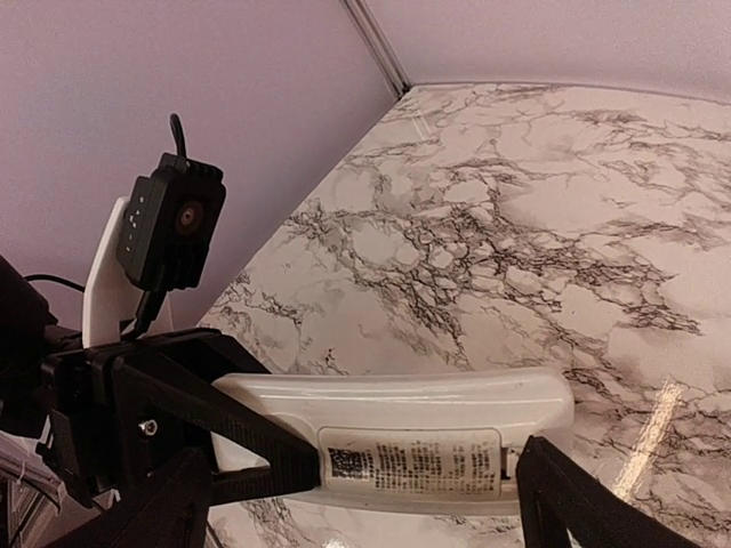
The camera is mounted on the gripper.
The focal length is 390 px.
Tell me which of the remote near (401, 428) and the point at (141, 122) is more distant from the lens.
point at (141, 122)
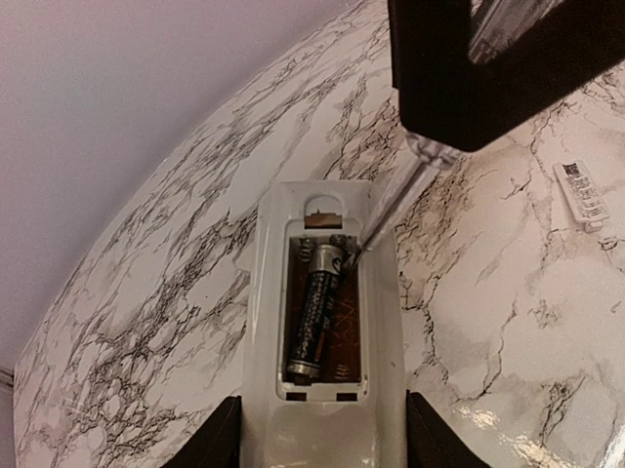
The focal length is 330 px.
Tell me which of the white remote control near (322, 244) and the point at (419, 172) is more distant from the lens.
white remote control near (322, 244)
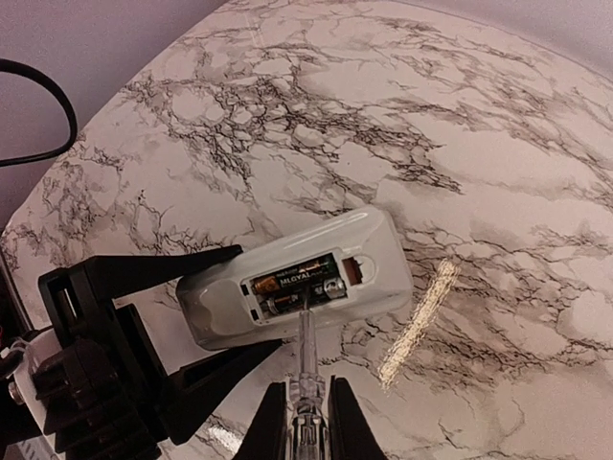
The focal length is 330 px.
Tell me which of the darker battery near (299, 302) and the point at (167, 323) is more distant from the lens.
point at (167, 323)
